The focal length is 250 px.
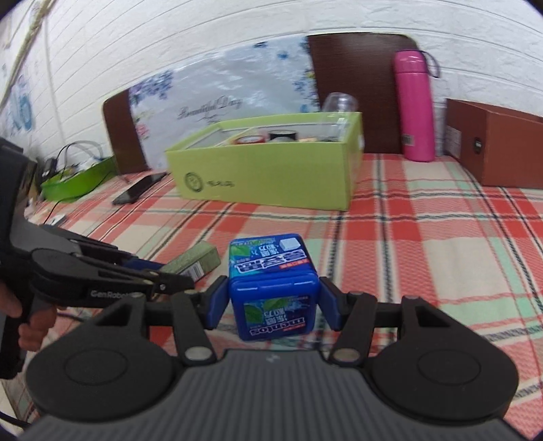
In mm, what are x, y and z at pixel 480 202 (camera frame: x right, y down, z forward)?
(271, -22, 244)

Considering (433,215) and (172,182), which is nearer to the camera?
(433,215)

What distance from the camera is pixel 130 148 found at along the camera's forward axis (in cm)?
64.5

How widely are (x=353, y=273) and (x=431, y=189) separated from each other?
18.8 centimetres

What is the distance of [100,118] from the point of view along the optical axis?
0.649 m

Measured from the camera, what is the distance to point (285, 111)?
0.471m

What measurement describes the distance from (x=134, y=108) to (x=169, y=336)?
2.067ft

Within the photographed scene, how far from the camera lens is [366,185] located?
334 millimetres

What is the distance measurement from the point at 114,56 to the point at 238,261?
77.2 centimetres

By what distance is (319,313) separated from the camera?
16.3 cm

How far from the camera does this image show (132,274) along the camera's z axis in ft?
0.513

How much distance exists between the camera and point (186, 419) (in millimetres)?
34

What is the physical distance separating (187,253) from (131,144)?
57.7 cm

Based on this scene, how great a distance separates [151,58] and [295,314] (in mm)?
682

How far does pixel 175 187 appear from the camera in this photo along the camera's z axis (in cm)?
46.1

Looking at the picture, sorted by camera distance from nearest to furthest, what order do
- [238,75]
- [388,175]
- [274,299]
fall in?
[274,299] → [388,175] → [238,75]

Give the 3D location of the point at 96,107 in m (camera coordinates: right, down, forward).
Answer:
(-0.583, -0.374, 0.631)

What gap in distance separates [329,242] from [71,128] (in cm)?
104.8

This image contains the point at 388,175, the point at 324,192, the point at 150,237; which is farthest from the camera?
the point at 388,175

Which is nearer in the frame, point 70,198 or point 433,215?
point 433,215

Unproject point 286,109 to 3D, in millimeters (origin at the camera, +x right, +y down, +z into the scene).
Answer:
(29, -220, 468)

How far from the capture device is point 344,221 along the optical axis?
278mm

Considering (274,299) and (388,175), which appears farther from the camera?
(388,175)
